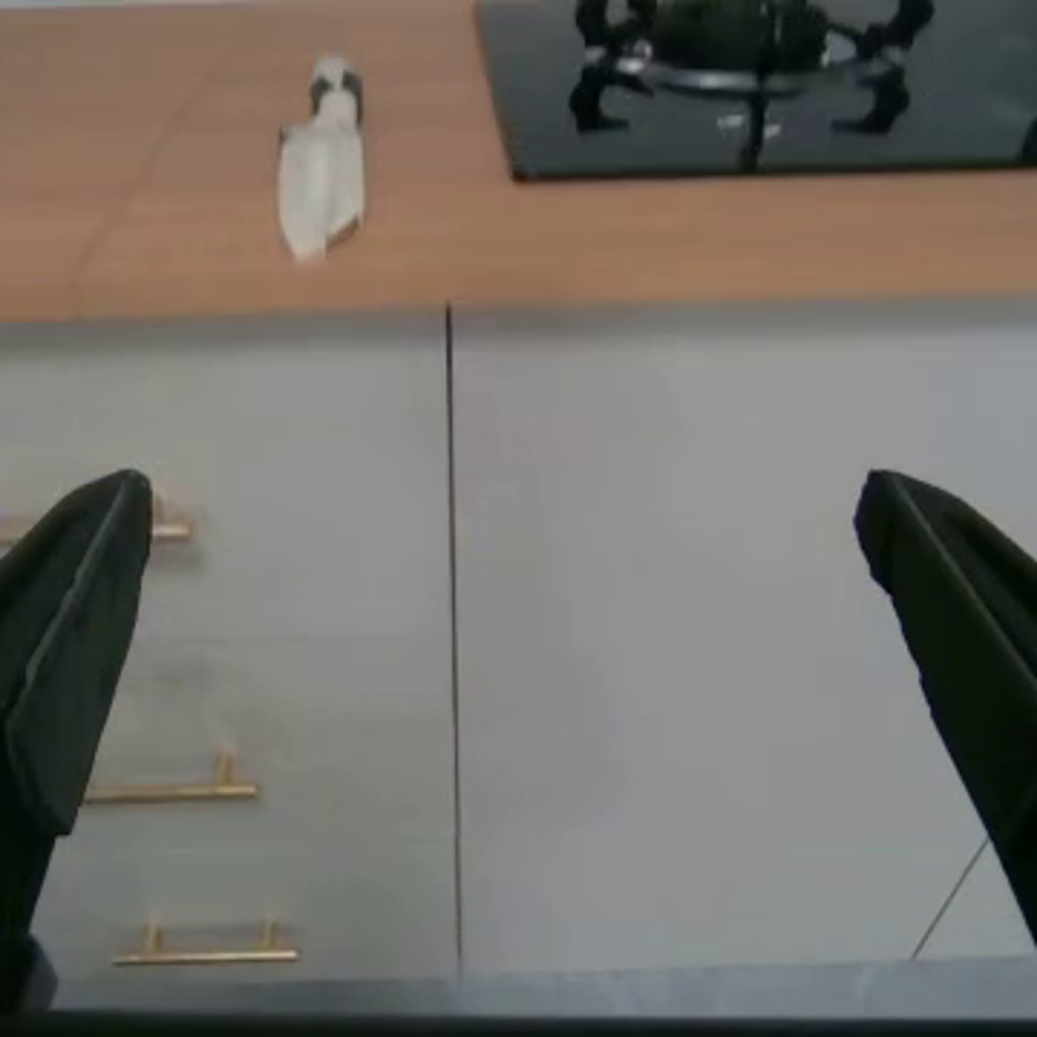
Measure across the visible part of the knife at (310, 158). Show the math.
True size ≈ 4.0 cm
Endpoints: (280, 158), (364, 158)
Size in pixels = 364 - 280 = 84 px
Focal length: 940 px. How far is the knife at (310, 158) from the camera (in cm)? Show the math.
Distance from the camera = focal length × true size / size in pixels = 940 × 4.0 / 84 = 44.8 cm
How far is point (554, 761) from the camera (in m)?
0.628
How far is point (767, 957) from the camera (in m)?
0.902
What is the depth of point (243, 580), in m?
0.492
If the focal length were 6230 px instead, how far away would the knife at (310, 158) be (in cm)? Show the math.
Distance from the camera = focal length × true size / size in pixels = 6230 × 4.0 / 84 = 296.7 cm
